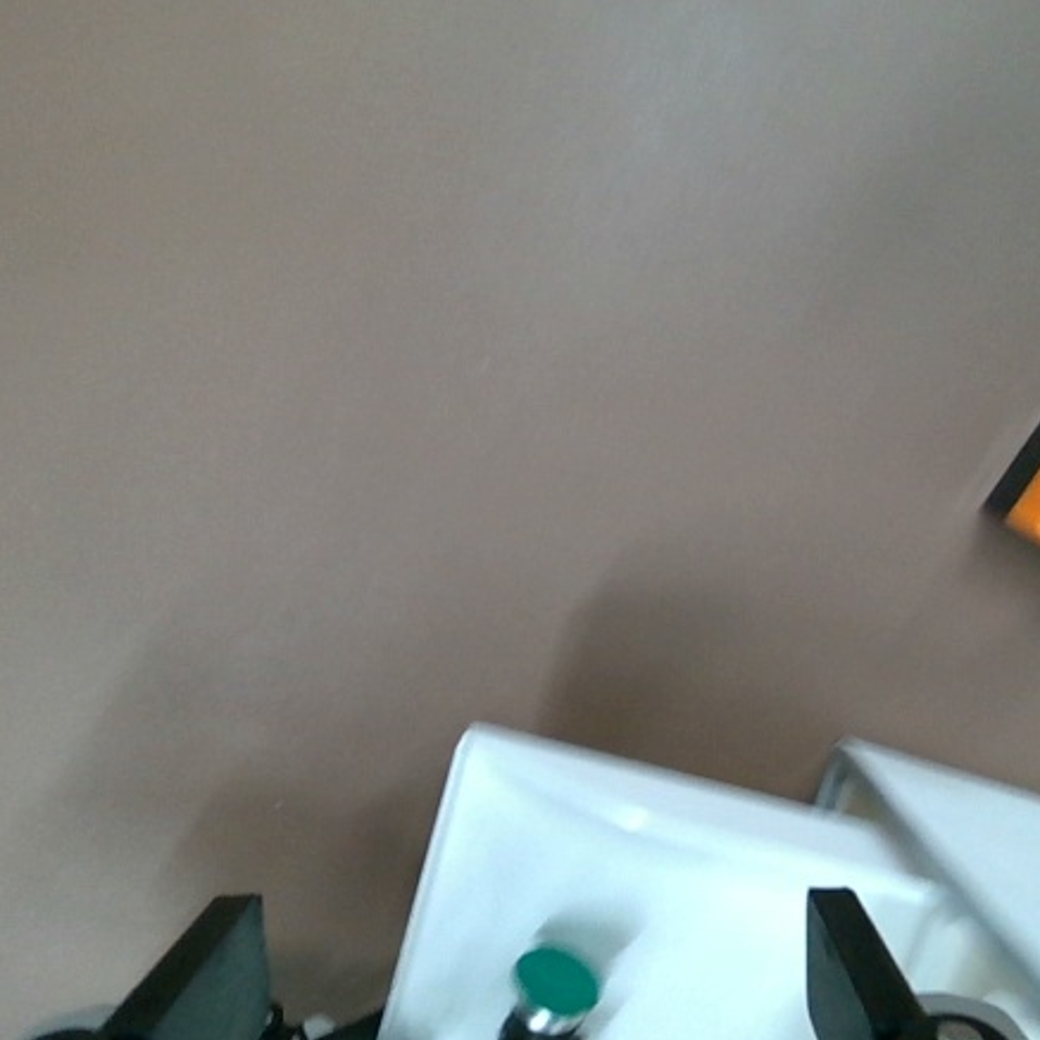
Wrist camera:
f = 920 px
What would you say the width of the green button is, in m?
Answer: A grasp on the green button requires a jaw opening of about 0.034 m.
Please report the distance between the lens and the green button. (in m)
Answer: The range from the camera to the green button is 0.380 m.
